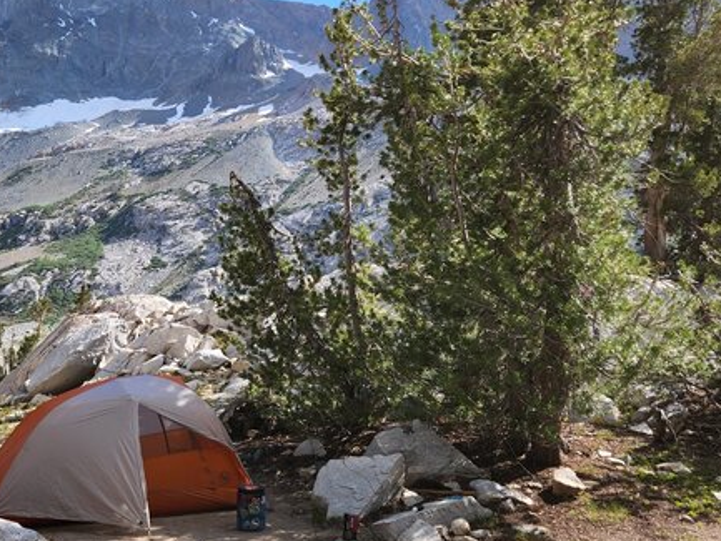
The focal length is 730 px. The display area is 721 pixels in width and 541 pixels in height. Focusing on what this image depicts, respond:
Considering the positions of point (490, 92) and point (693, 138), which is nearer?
point (490, 92)

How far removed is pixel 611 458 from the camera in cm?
1444

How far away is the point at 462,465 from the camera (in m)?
13.0

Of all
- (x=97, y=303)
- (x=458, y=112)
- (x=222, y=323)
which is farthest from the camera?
(x=97, y=303)

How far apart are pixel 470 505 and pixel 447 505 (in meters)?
0.36

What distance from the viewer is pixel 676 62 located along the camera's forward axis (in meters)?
24.8

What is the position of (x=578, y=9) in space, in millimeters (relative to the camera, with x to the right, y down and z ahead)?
(3558, -4355, 12914)

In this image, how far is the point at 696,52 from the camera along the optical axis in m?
24.7

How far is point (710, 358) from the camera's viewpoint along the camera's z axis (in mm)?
16640

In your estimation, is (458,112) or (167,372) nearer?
(458,112)

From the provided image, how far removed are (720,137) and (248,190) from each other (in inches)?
741

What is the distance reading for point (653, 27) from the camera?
26267 millimetres

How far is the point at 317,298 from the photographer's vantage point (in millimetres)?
15129

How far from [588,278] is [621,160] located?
7.26 feet

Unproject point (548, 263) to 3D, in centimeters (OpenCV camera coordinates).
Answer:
(294, -10, 1221)

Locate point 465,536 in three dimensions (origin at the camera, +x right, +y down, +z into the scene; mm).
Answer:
(1472, 3854, 10765)

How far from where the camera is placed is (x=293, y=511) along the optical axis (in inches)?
487

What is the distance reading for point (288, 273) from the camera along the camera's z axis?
15.6 m

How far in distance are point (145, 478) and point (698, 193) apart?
2018 centimetres

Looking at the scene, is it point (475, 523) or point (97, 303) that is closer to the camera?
point (475, 523)

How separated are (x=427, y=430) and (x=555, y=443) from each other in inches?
85.3

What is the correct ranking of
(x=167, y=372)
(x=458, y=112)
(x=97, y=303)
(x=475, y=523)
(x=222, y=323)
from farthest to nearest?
1. (x=97, y=303)
2. (x=222, y=323)
3. (x=167, y=372)
4. (x=458, y=112)
5. (x=475, y=523)

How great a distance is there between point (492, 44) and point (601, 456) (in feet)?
25.8
